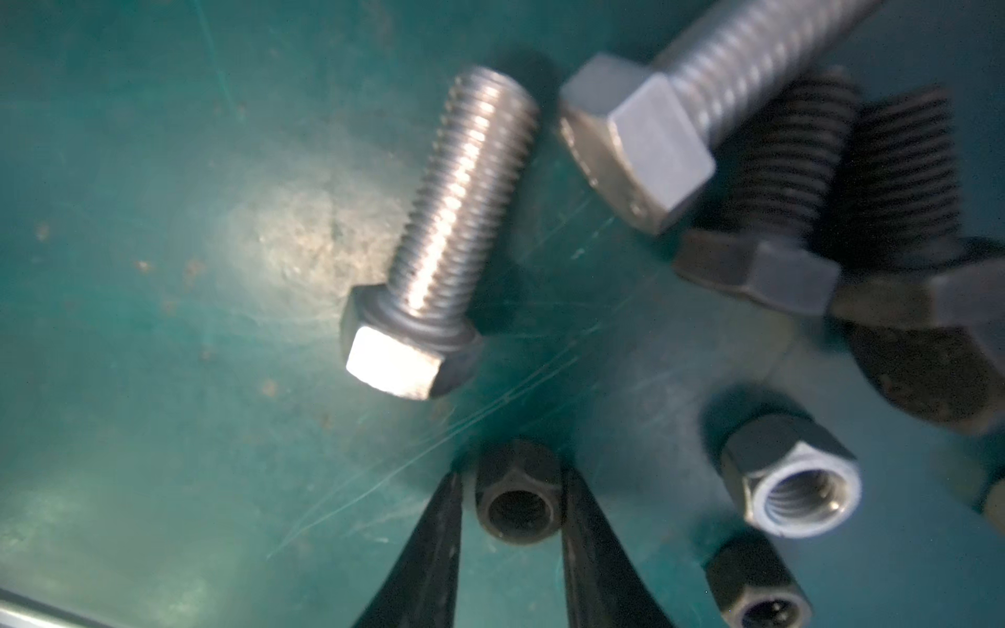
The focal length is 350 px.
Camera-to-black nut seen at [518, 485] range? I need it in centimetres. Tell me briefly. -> The black nut seen at [518, 485] sits about 8.0 cm away.
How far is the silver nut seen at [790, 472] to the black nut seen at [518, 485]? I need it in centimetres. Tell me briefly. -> 5.8 cm
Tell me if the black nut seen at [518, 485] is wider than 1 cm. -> yep
